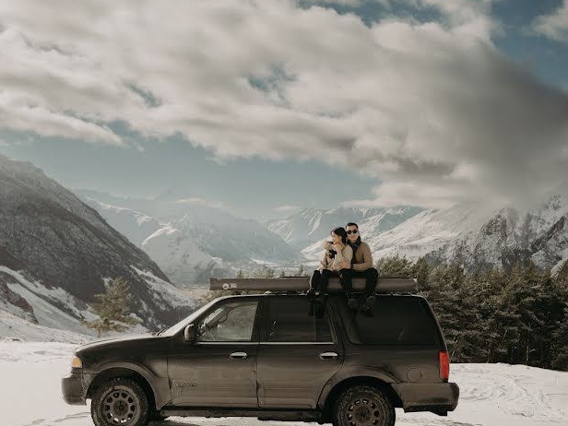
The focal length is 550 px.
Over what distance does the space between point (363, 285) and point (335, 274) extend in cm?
50

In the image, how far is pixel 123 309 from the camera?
64.0 meters

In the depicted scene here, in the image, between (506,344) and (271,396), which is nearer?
(271,396)

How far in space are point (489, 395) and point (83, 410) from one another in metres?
13.0

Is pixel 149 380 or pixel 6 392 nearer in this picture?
pixel 149 380

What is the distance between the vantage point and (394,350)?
7.87 metres

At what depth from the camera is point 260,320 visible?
7.94 meters

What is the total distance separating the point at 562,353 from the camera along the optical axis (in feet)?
178

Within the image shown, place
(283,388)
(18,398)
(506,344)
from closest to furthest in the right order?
(283,388) → (18,398) → (506,344)

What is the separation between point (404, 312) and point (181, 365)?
326 centimetres

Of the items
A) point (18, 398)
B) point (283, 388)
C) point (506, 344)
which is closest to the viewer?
point (283, 388)

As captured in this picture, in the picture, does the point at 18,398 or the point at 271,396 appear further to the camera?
the point at 18,398

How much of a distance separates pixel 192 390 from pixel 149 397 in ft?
2.18

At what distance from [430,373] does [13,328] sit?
41469 mm

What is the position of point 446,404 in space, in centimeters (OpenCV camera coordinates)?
(224, 265, 788)

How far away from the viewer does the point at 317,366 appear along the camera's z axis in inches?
304

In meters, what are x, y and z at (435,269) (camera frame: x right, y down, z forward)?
(17.45, 6.53, 65.06)

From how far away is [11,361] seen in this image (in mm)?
14306

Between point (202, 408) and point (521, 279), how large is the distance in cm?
5566

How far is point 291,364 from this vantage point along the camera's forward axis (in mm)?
7717

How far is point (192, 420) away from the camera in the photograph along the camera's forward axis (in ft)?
30.3

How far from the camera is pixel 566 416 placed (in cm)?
1561

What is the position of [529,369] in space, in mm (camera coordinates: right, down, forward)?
(9596, 6113, 22458)
